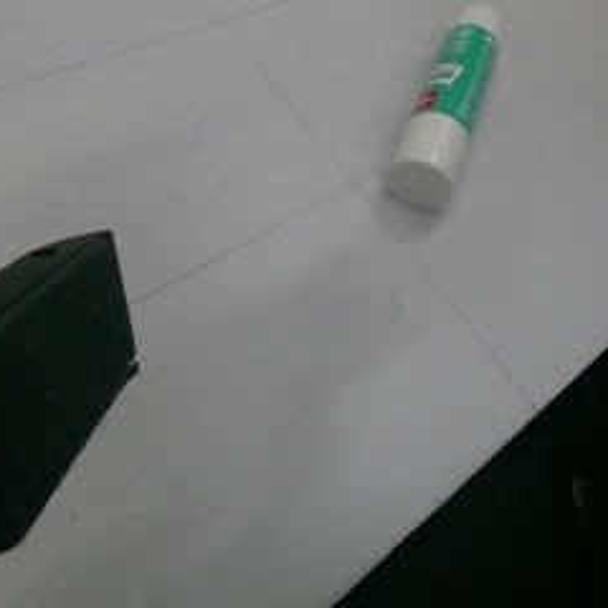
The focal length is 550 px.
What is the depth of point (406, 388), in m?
0.185
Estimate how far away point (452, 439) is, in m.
0.182
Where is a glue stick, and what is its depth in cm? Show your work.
Pixel: (431, 148)
Edge pixels: (421, 94), (475, 116)
Size in the image = √((475 − 421)² + (116 − 94)²) = 58 px
True size ≈ 2.2 cm
Distance = focal length × true size / size in the image = 550 × 2.2 / 58 = 20.9 cm
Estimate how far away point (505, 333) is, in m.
0.203
